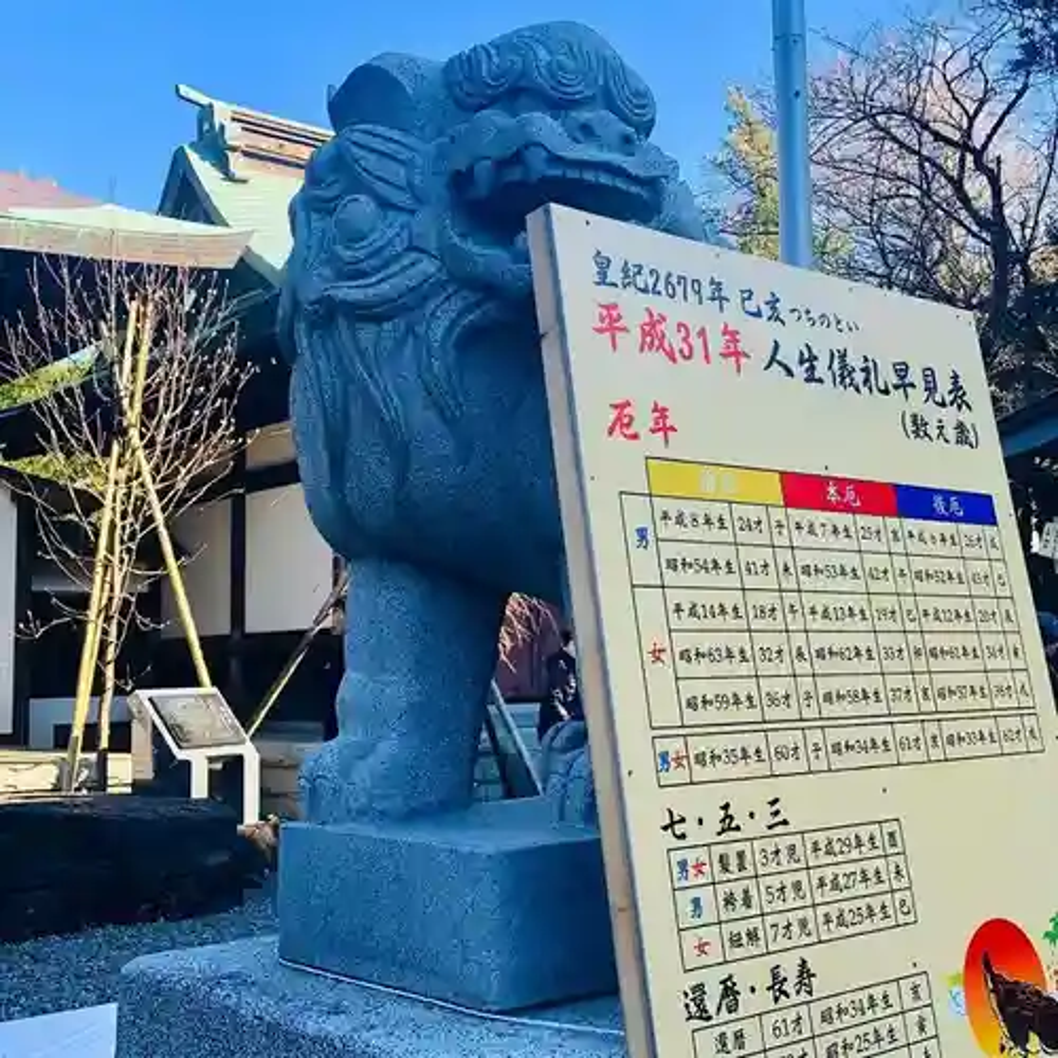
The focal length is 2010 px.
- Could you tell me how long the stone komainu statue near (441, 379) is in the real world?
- 129.7 cm
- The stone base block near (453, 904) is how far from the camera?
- 319.5 cm
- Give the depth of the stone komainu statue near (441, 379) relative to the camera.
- 328.5 cm
